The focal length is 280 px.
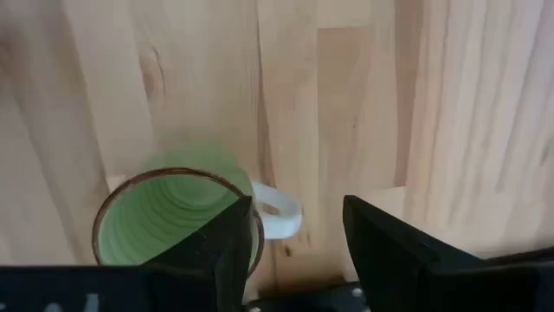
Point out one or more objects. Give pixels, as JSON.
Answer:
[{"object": "green mug", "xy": [174, 220]}]

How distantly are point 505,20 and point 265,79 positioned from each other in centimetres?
22.2

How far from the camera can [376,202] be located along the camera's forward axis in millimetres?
289

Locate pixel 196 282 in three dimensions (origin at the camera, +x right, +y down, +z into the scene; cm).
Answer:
(-1.4, 2.2, 4.9)

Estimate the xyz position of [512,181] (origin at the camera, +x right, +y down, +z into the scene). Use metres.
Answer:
(0.266, 0.027, 0.312)

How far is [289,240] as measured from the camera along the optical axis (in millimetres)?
285

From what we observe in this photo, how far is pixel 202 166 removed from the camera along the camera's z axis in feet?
0.802

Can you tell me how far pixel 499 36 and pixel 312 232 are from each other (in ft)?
0.826

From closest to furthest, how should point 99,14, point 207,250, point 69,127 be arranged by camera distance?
point 207,250, point 99,14, point 69,127

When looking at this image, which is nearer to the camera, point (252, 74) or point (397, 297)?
point (397, 297)

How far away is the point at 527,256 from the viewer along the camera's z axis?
353 mm

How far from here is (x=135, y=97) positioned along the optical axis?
0.710ft

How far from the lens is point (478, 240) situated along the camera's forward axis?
1.094 feet

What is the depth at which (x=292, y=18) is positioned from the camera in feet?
0.713

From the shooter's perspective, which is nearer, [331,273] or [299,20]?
[299,20]

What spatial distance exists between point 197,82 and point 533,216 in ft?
1.352

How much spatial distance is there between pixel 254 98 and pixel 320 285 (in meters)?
0.219

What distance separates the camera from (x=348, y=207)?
0.100 metres
